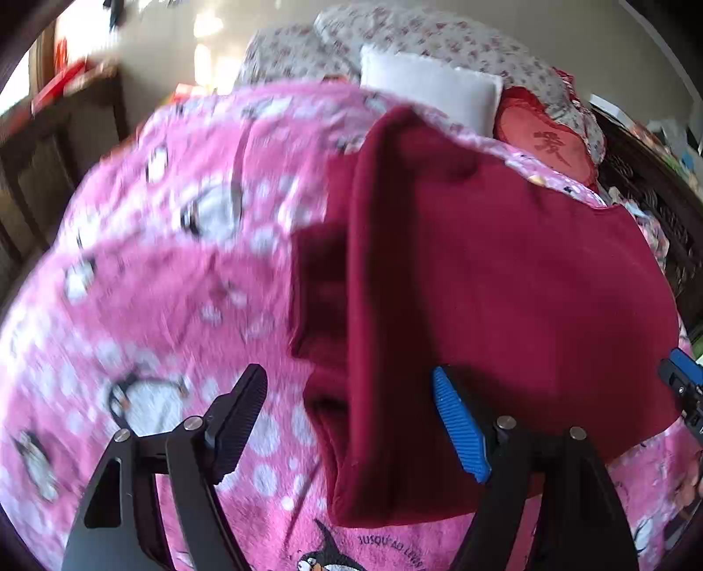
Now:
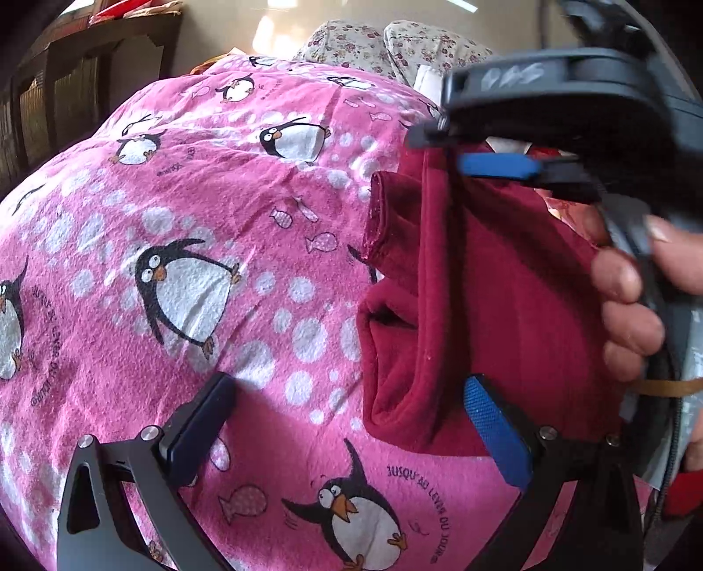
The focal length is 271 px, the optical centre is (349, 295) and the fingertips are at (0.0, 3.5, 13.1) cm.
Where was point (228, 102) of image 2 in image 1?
[150, 183]
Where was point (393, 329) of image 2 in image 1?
[339, 414]
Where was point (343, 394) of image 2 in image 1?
[306, 479]
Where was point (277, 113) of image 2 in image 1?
[191, 183]
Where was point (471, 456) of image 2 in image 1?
[446, 518]
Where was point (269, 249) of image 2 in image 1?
[206, 353]
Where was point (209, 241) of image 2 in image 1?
[153, 363]
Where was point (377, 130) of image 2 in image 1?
[295, 163]
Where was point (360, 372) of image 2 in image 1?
[319, 455]
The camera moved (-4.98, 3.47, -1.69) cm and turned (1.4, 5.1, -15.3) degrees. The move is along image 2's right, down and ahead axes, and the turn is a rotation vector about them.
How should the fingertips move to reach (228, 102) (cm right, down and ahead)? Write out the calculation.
Match in image 1: (150, 183)
Lens distortion: too large to triangulate
Estimated depth ~ 18.2 cm
Right of the camera ~ -11.0 cm
Down from the camera ~ -17.7 cm
Offset = (right, down, depth) - fingertips = (-11.0, -17.7, 18.2) - (0.0, 3.5, 13.1) = (-11.0, -21.2, 5.1) cm
Would the fingertips close on that exact spot? no
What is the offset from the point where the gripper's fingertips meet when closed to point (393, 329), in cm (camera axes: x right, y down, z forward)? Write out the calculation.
Match in image 1: (339, 414)
Lens distortion: small
Without the rotation = (339, 414) rotated by (-1.4, -5.1, 15.3) degrees = (282, 413)
Shift in x = 282 - 393 = -111 px
Pixels from centre = 282 - 349 = -67 px
Depth = (focal length * move right - pixels from centre * move ahead) / shift = (271 * (-4.98) - (-67) * (-1.69)) / (-111) = (-1349.58 - 113.23) / (-111) = -1462.81 / (-111) = 13.2 cm
Right of the camera = (x - centre x) * depth / focal length = (393 - 349) * 13.2 / 271 = 2.1 cm
Down from the camera = (y - centre y) * depth / focal length = (329 - 295) * 13.2 / 271 = 1.7 cm
Offset = (right, down, depth) - fingertips = (2.1, 1.7, 13.2) - (0.0, 3.5, 13.1) = (2.1, -1.8, 0.1) cm
Would the fingertips close on that exact spot? maybe
